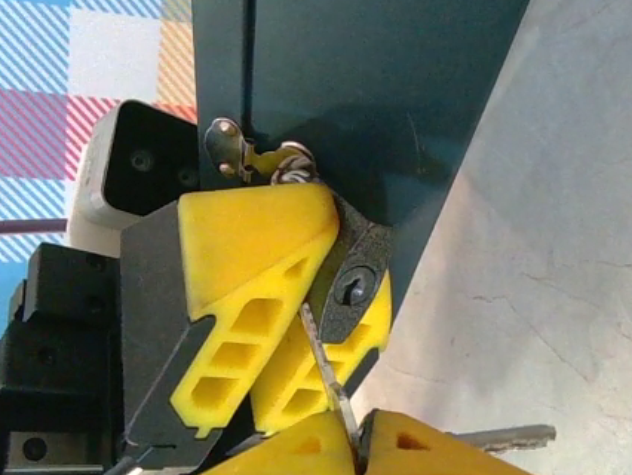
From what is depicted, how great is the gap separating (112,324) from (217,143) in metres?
0.061

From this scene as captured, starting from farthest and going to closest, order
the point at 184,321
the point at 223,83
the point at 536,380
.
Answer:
the point at 536,380 → the point at 223,83 → the point at 184,321

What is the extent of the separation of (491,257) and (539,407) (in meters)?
0.070

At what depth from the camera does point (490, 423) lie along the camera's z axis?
262 millimetres

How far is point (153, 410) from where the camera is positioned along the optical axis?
0.131m

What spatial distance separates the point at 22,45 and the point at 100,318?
52.9 cm

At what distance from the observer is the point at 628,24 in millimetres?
185

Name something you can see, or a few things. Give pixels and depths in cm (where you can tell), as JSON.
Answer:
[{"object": "padlock", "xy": [361, 279], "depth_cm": 14.1}, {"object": "key", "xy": [330, 377]}, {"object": "blue tin", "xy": [371, 20]}]

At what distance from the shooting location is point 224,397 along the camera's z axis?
0.139 meters

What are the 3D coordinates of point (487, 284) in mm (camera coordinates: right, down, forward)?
(80, 22, 268)

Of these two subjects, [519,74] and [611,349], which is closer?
[611,349]

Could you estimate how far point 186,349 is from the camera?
0.123 meters

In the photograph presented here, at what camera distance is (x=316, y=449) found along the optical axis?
3.17 inches

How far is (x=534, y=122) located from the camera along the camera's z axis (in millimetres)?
234

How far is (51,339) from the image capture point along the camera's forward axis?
16.3 cm

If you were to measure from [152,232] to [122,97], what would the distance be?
0.526 metres

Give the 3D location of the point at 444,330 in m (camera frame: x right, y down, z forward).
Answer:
(0.069, 0.050, 0.310)

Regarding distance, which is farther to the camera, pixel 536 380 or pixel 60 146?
pixel 60 146
